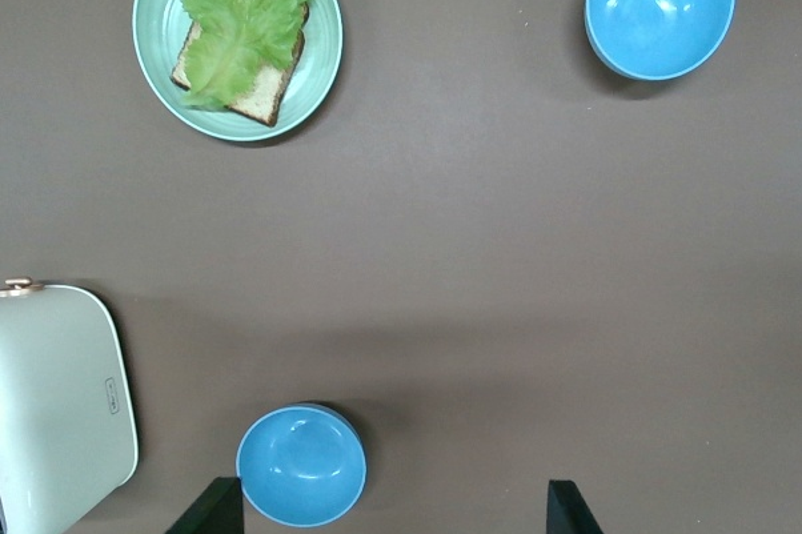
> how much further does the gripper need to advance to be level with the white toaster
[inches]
11.6 in.
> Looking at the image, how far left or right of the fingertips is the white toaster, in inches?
12.6 in to the left.
